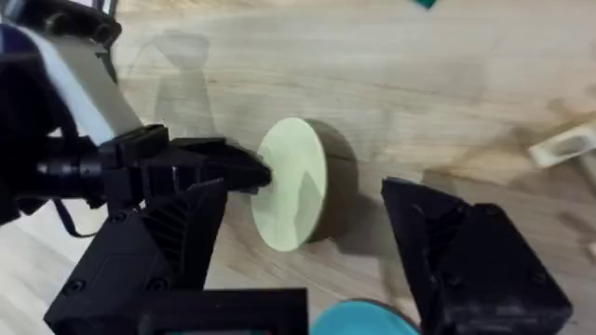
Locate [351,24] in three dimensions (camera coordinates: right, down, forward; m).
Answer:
(0.043, -0.121, 0.299)

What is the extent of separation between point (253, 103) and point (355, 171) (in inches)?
5.12

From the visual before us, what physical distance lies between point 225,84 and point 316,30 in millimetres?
115

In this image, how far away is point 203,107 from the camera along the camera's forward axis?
38.3cm

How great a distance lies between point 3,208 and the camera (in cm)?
27.7

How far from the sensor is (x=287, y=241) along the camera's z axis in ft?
0.947

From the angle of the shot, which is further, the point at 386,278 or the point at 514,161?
the point at 386,278

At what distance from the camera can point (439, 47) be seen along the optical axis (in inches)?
10.32

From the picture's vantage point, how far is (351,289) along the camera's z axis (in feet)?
0.941

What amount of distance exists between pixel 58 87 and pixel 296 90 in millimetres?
196

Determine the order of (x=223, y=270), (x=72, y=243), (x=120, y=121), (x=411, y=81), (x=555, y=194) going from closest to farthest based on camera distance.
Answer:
(x=555, y=194) < (x=411, y=81) < (x=120, y=121) < (x=223, y=270) < (x=72, y=243)

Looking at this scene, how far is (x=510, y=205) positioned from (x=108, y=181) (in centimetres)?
29.6

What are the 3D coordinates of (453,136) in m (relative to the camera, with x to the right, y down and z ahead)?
(0.113, -0.019, 0.253)

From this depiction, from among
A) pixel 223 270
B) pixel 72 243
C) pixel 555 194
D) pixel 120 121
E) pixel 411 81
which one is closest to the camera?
pixel 555 194

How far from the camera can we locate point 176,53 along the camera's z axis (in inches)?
16.15

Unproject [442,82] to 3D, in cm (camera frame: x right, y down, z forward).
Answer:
(10.7, -6.1, 25.9)

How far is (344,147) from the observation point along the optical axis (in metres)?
0.296

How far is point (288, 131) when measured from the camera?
0.309 metres

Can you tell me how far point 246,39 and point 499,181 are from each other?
271 mm

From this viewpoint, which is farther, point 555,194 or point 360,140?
point 360,140

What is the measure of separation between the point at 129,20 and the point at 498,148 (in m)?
0.469

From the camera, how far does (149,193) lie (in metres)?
0.274

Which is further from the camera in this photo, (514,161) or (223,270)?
(223,270)
